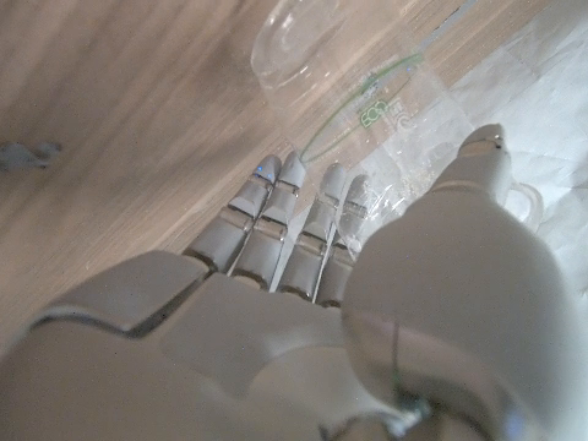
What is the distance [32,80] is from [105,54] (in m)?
0.02

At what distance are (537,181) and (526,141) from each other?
64 millimetres

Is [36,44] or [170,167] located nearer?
[36,44]

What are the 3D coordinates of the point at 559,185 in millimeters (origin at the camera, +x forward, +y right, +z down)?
(415, 425, -52)

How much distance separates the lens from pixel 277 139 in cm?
22.9

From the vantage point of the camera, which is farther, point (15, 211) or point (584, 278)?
point (584, 278)

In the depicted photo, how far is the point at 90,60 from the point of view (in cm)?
9.6

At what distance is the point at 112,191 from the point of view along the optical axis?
158 millimetres

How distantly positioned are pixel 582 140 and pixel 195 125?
1.854 ft

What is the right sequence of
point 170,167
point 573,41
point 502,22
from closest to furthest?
1. point 170,167
2. point 502,22
3. point 573,41

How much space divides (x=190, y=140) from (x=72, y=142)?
0.06m

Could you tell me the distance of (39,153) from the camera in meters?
0.11

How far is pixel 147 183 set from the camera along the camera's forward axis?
17.1 centimetres

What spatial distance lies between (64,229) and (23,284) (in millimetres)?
55

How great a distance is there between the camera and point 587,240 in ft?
1.30

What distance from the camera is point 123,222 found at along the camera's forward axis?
189 millimetres

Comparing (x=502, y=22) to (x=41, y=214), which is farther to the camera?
(x=502, y=22)

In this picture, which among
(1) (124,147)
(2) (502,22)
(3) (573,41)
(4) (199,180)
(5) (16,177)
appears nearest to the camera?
(5) (16,177)

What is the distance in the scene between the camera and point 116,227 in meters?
0.19

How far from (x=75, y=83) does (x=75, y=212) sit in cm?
7.8

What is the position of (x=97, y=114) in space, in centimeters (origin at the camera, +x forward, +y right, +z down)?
(11.4, -7.8, -3.9)

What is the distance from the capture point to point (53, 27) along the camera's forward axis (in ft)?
0.27

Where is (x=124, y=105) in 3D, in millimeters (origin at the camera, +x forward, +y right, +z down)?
(118, -70, -44)
